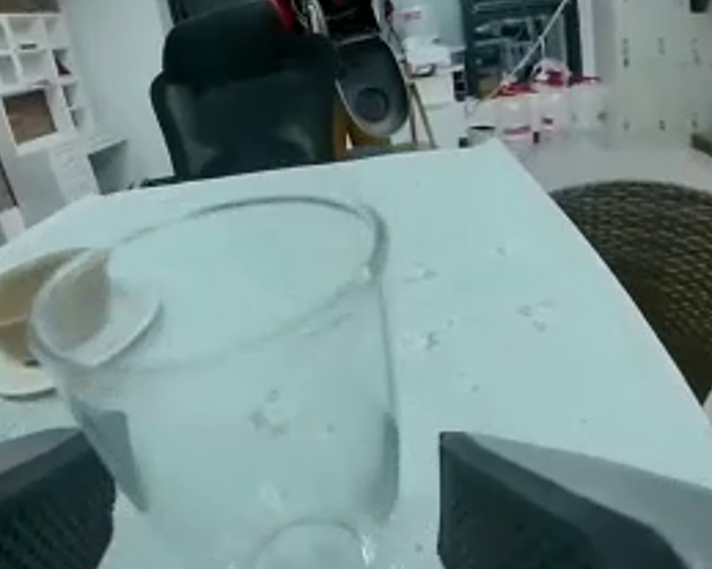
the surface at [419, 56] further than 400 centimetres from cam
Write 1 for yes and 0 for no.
0
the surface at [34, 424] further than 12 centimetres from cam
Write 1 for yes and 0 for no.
1
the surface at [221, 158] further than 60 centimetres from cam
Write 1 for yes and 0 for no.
1
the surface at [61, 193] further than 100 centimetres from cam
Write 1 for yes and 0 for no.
1
